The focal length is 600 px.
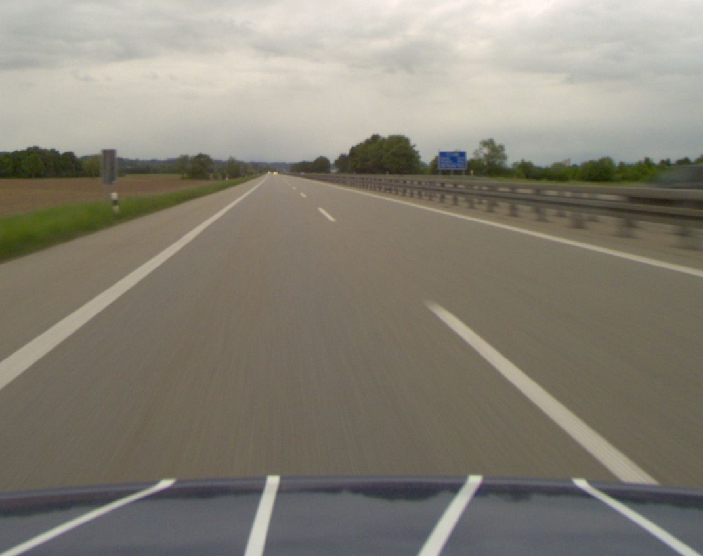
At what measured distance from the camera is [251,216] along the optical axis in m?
21.8

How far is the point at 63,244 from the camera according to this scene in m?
14.0

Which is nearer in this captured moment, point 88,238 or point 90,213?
point 88,238

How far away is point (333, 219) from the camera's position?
18927 millimetres

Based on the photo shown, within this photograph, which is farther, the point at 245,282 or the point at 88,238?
the point at 88,238

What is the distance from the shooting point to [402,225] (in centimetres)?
1691

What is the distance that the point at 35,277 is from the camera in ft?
32.0

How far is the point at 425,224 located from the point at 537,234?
11.4ft

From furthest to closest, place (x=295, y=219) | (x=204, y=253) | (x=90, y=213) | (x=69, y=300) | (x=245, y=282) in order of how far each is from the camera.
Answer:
(x=295, y=219) → (x=90, y=213) → (x=204, y=253) → (x=245, y=282) → (x=69, y=300)

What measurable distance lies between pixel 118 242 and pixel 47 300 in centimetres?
664

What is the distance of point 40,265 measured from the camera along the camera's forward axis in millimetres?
10843

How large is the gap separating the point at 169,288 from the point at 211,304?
4.48 ft

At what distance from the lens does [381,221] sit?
1826 centimetres

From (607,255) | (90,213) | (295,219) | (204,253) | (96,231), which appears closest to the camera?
(607,255)

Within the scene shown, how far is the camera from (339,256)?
1121cm

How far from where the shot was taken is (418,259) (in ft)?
35.1

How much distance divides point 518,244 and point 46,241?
1056 centimetres

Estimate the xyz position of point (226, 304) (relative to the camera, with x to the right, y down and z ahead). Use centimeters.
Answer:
(-163, 33, 763)

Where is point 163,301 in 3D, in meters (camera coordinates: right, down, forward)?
(-2.54, 0.31, 7.82)

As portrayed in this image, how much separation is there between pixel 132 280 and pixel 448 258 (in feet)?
17.6

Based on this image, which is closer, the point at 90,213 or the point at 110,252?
the point at 110,252

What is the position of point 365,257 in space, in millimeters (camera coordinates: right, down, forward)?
(189, -407, 11148)

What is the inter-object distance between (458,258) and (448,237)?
3191mm
